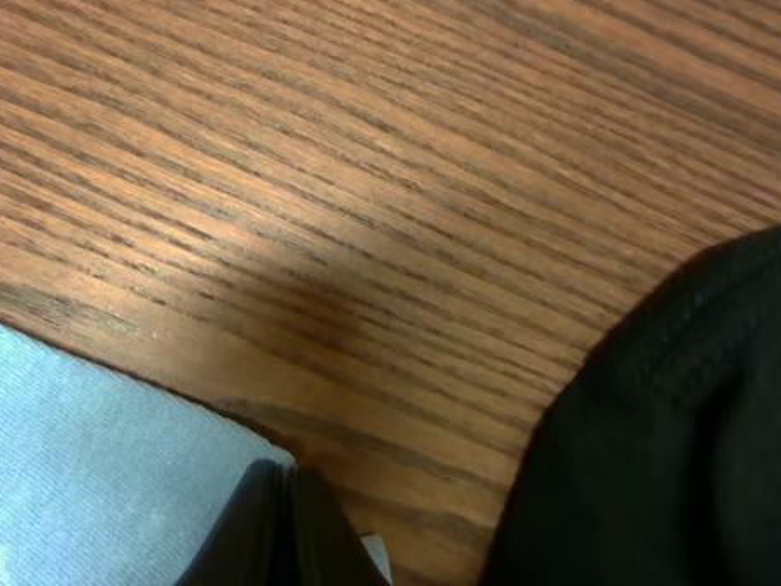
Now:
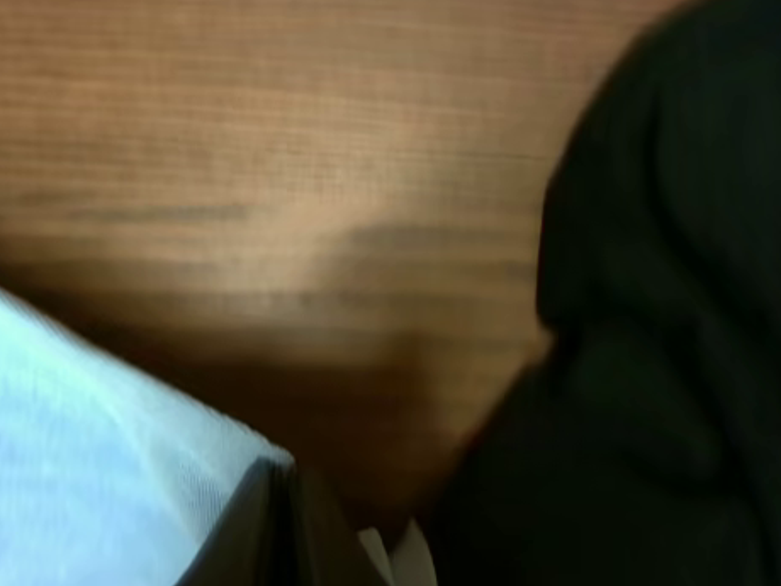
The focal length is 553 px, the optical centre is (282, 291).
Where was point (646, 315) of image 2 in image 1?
out of view
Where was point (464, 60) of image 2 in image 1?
[465, 205]
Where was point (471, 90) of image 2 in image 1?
[462, 251]
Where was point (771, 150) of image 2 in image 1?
out of view
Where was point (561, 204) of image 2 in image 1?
[544, 460]
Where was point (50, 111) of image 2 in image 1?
out of view
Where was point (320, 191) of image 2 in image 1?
[199, 323]
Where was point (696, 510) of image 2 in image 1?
out of view
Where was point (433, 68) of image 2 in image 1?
[420, 201]
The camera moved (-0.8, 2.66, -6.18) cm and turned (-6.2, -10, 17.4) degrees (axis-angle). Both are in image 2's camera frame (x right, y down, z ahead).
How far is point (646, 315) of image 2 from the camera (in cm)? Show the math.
Match in image 1: out of view, so can't triangulate
Depth by eye ≈ 14.5 cm
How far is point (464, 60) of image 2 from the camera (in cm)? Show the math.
Match in image 1: (465, 205)
Lens distortion: small
Corrected for the turn = (465, 205) rotated by (6.2, 10, -17.4) degrees = (537, 62)
Disparity in x = 537 - 464 = 73 px
Pixels from centre = 537 - 282 = 255 px
Depth = (focal length × move right - pixels from centre × move ahead) / disparity = (553 × (-0.8) - 255 × (-6.18)) / 73 = (-442.4 - (-1575.9)) / 73 = 1133.5 / 73 = 15.5 cm
